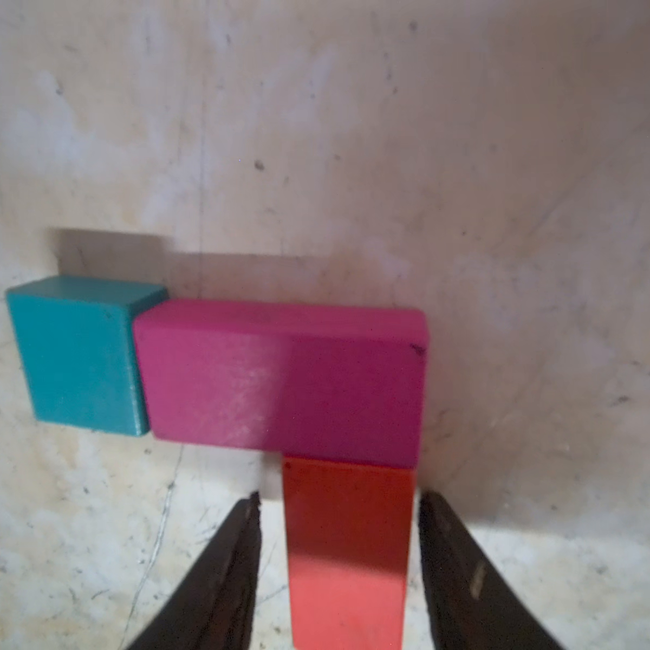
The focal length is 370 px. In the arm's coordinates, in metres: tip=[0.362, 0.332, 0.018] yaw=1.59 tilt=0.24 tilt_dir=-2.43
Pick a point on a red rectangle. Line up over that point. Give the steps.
Red rectangle: at (345, 552)
Going straight down, the gripper lands at: (334, 529)
Error right in the picture ≈ 0.004 m
Error up in the picture ≈ 0.002 m
Picture right, in the arm's axes = (cos(yaw), sin(yaw)) = (cos(1.59), sin(1.59)) = (-0.019, 1.000)
Picture up, in the arm's axes = (-sin(yaw), cos(yaw)) = (-1.000, -0.019)
Move = error right × picture right + error up × picture up = 0.004 × (-0.019, 1.000) + 0.002 × (-1.000, -0.019) = (-0.002, 0.004) m
New position = tip + move = (0.362, 0.332) + (-0.002, 0.004) = (0.360, 0.336) m
Distance to move = √((-0.002)² + 0.004²) = 0.004 m
Lined up before moving (within 0.02 m)? 0.004 < 0.02, so yes
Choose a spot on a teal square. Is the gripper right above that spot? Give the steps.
Teal square: at (82, 357)
Going straight down, the gripper lands at: (334, 529)
Error right in the picture ≈ -0.055 m
Error up in the picture ≈ 0.045 m
Picture right, in the arm's axes = (cos(yaw), sin(yaw)) = (cos(1.59), sin(1.59)) = (-0.019, 1.000)
Picture up, in the arm's axes = (-sin(yaw), cos(yaw)) = (-1.000, -0.019)
Move = error right × picture right + error up × picture up = -0.055 × (-0.019, 1.000) + 0.045 × (-1.000, -0.019) = (-0.044, -0.056) m
New position = tip + move = (0.362, 0.332) + (-0.044, -0.056) = (0.318, 0.276) m
Distance to move = √((-0.044)² + (-0.056)²) = 0.071 m
Lined up (within 0.02 m)? 0.071 ≥ 0.02, so no
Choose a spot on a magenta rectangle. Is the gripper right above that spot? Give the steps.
Magenta rectangle: at (285, 383)
Going straight down, the gripper lands at: (334, 529)
Error right in the picture ≈ -0.009 m
Error up in the picture ≈ 0.043 m
Picture right, in the arm's axes = (cos(yaw), sin(yaw)) = (cos(1.59), sin(1.59)) = (-0.019, 1.000)
Picture up, in the arm's axes = (-sin(yaw), cos(yaw)) = (-1.000, -0.019)
Move = error right × picture right + error up × picture up = -0.009 × (-0.019, 1.000) + 0.043 × (-1.000, -0.019) = (-0.043, -0.010) m
New position = tip + move = (0.362, 0.332) + (-0.043, -0.010) = (0.319, 0.322) m
Distance to move = √((-0.043)² + (-0.010)²) = 0.044 m
Lined up (within 0.02 m)? 0.044 ≥ 0.02, so no
